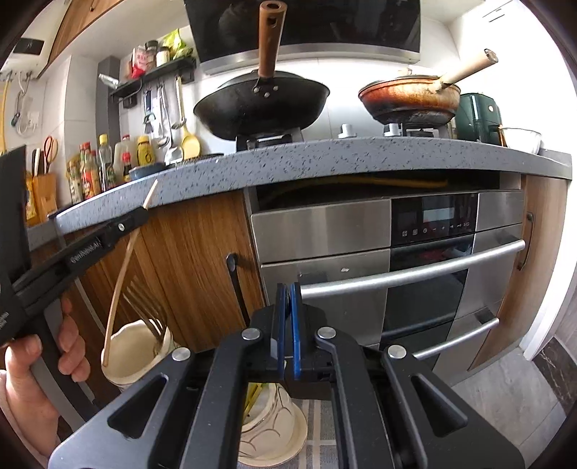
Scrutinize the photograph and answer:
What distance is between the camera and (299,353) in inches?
2.88

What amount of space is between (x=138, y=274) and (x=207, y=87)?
0.77 meters

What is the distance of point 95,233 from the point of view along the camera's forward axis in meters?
0.11

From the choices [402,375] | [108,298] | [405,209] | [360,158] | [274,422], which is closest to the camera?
[402,375]

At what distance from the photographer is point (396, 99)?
1.359 ft

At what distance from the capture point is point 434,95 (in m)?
0.36

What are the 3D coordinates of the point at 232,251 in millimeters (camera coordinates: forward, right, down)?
(318, -78, 21)

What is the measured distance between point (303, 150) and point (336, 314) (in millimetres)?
266

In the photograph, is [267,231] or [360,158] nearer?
[360,158]

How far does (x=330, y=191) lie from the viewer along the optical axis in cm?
34.1

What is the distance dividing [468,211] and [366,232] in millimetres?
206

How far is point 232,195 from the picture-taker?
293 mm

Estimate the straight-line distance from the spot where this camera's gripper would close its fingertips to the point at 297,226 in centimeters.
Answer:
18.3

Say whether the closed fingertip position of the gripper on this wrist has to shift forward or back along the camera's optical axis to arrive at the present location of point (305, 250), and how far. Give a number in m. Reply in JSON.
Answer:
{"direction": "forward", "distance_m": 0.188}

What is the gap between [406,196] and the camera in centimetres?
28.9

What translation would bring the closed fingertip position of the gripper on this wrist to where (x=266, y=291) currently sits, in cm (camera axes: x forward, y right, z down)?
(21.2, -3.2, 4.9)

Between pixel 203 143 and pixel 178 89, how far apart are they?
0.26m

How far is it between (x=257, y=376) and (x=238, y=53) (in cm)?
92.0

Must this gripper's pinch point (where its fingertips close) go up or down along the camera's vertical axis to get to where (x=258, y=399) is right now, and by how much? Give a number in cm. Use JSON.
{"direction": "down", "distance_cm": 9.4}

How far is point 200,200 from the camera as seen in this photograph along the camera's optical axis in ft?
0.97

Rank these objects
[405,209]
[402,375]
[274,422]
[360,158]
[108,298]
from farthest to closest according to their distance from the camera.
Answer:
[108,298] > [405,209] > [360,158] > [274,422] > [402,375]

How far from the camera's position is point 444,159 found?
237mm

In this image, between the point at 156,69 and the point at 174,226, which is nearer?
the point at 174,226

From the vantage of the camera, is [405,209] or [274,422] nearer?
[274,422]

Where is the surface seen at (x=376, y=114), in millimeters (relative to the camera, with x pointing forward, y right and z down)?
(520, 255, -345)

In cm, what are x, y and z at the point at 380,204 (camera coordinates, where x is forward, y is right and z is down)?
(29.1, 13.4, -4.6)

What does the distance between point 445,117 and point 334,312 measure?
0.56m
